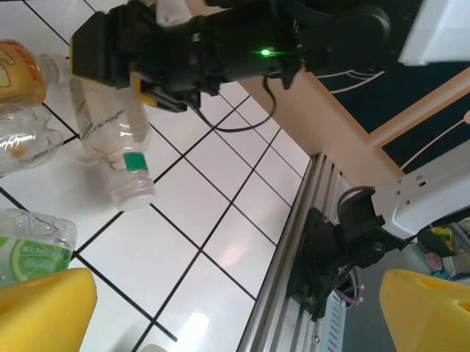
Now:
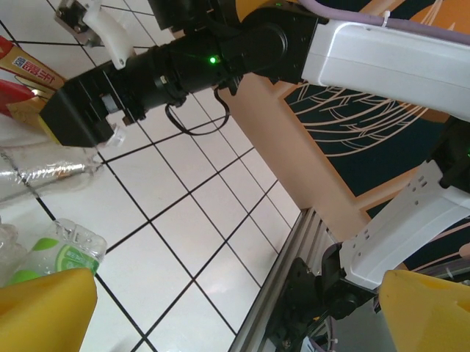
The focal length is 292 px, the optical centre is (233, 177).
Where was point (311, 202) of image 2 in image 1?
[320, 146]
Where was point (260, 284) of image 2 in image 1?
[275, 243]
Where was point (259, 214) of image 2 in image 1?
[265, 168]
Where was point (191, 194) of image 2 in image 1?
[185, 157]
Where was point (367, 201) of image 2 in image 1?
[382, 136]
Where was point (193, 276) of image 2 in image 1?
[200, 247]
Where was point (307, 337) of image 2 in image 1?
[333, 290]
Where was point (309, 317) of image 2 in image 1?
[332, 268]
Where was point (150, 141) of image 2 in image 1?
hidden
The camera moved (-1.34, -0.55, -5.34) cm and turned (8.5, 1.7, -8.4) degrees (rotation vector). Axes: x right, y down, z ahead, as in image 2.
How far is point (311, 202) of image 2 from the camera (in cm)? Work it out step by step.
Same point in image 1: (320, 146)
Lens distortion: small
With the camera's turn undone = (320, 146) rotated by (-8.5, -1.7, 8.4) degrees = (311, 202)
Shift in x = 311 - 311 = 0 px, too small to triangulate
Depth by eye: about 78.3 cm
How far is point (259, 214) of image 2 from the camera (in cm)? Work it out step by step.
Same point in image 1: (265, 168)
Lens distortion: small
With the camera's turn undone = (265, 168) rotated by (-8.5, -1.7, 8.4) degrees = (254, 215)
Shift in x = 254 - 259 = -5 px, too small to triangulate
Depth by eye: about 59.0 cm
